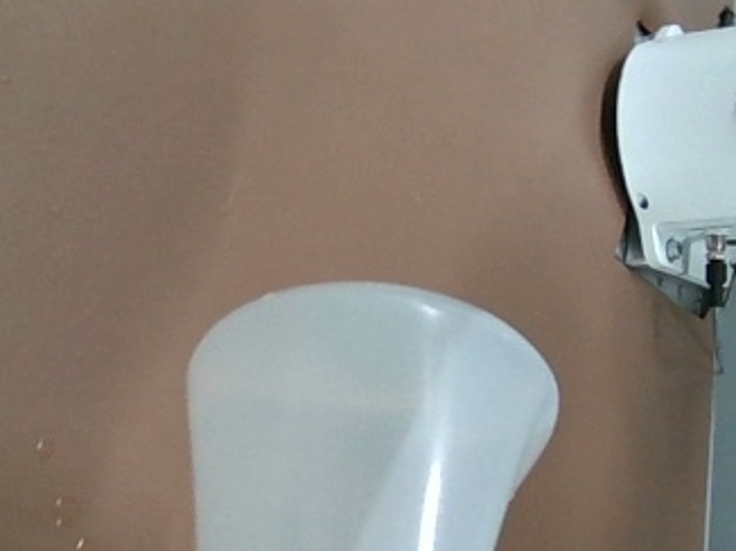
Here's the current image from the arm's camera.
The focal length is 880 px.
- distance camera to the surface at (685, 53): 586 millimeters.
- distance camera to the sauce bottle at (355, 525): 125 millimeters.
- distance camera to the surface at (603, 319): 568 millimeters.
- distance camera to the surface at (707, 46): 585 millimeters.
